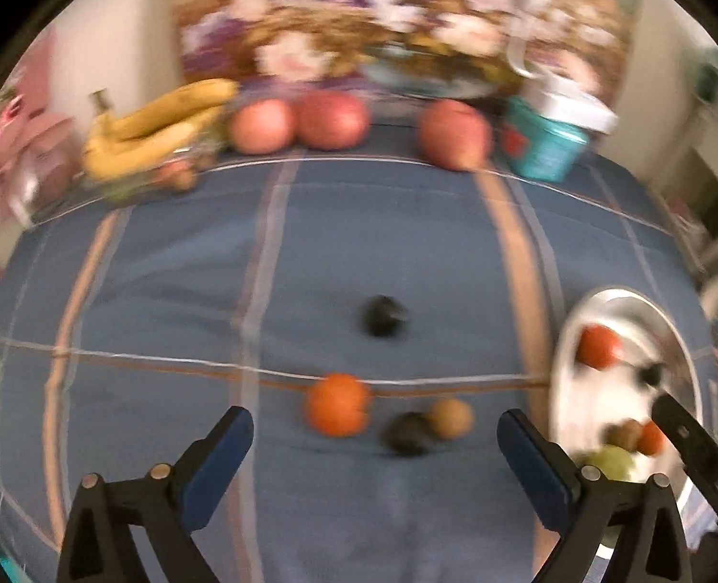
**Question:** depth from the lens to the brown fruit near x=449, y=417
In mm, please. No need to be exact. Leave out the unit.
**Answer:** 143

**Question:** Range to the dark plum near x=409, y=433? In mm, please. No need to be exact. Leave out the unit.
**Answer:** 143

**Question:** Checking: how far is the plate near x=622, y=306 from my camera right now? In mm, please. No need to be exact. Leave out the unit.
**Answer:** 180

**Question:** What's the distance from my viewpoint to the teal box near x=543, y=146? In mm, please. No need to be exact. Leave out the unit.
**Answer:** 242

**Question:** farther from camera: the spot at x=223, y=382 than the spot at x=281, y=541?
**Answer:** Yes

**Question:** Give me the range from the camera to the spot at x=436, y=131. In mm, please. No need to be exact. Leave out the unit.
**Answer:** 244

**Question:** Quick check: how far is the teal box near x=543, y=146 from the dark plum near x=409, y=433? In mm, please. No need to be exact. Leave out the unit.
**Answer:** 307

